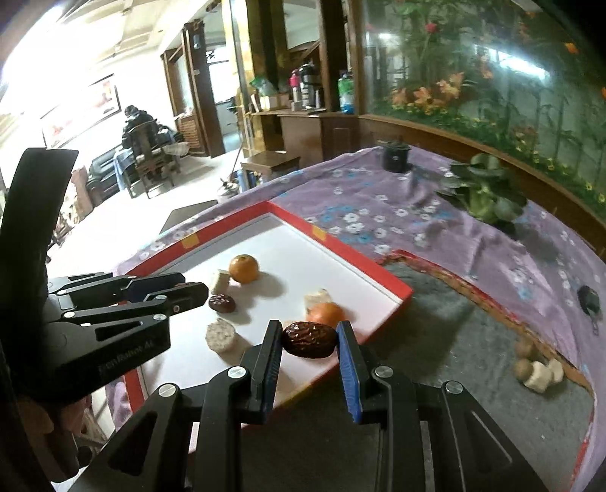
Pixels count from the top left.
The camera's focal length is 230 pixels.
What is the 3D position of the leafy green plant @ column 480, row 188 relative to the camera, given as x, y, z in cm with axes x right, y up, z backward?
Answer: 29.5, 13.6, -29.4
